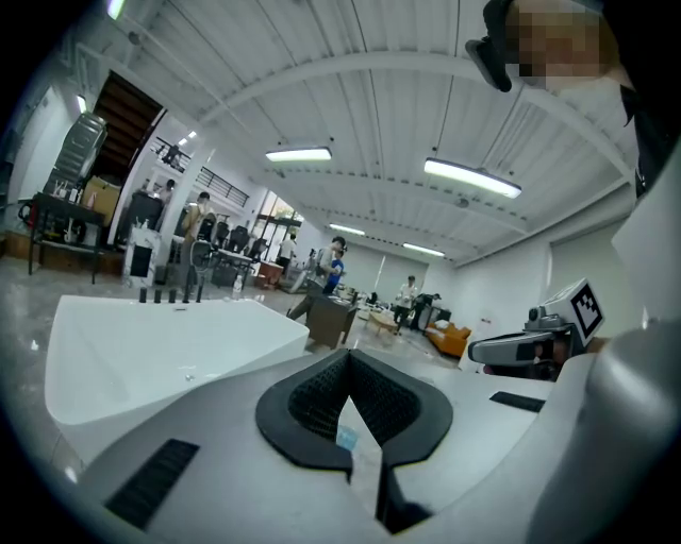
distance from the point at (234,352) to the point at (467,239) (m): 4.86
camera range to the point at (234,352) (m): 0.64
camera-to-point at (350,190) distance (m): 3.37
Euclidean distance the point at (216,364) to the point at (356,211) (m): 4.50
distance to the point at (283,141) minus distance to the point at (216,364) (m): 1.72
